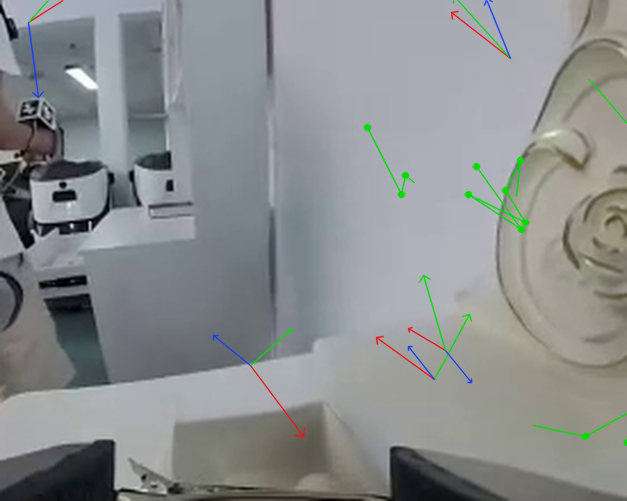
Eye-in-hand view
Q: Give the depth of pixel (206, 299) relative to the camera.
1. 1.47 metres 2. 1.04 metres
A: 2
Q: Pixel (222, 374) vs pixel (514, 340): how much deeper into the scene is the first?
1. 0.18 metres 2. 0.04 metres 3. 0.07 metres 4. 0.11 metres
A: 4
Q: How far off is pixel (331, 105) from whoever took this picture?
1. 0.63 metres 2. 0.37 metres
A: 1
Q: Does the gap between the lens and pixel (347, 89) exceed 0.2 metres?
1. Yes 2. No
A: 1
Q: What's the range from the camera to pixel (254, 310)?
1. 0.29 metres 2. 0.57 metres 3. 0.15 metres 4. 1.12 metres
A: 4
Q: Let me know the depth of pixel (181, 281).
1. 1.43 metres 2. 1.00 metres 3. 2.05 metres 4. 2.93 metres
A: 2
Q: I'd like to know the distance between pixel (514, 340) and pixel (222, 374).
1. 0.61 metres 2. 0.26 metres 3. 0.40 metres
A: 2
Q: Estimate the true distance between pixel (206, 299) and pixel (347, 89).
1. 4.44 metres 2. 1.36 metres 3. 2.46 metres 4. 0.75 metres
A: 4
